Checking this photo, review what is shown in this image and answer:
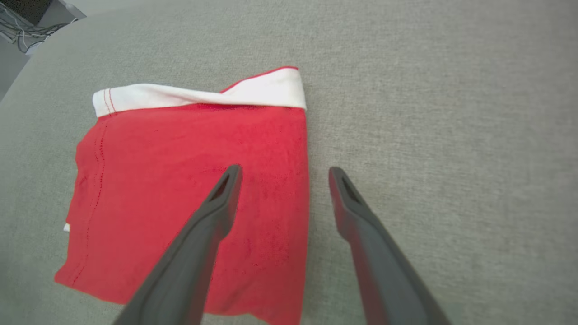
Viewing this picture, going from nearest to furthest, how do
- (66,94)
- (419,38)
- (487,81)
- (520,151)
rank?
(520,151), (487,81), (419,38), (66,94)

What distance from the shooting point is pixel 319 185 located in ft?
0.496

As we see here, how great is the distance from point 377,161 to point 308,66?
0.102 meters

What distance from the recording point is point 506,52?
0.505ft

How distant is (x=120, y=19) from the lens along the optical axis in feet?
1.100

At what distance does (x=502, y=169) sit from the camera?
5.04 inches

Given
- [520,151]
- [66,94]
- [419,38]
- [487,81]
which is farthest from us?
[66,94]

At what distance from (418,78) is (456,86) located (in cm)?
2.6

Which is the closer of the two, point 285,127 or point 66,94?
point 285,127

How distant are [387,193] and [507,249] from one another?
69 millimetres

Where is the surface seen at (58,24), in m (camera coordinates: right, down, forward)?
(-1.313, -0.780, 1.190)

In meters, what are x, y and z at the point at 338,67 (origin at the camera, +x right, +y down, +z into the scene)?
(0.043, -0.076, 0.182)

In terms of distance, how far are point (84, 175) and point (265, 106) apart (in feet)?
0.494

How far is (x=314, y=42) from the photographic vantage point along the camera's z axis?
0.200 meters

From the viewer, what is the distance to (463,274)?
11.8cm

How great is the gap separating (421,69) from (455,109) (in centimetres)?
4.1

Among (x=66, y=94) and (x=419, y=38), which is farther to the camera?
(x=66, y=94)

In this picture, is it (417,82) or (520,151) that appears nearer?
(520,151)

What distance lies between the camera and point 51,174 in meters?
0.233

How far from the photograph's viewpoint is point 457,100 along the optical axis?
0.488 ft

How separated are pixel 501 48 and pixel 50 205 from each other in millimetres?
432

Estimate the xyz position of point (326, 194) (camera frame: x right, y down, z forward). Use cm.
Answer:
(2.6, 2.3, 14.8)

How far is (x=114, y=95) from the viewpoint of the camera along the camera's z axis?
0.571 ft
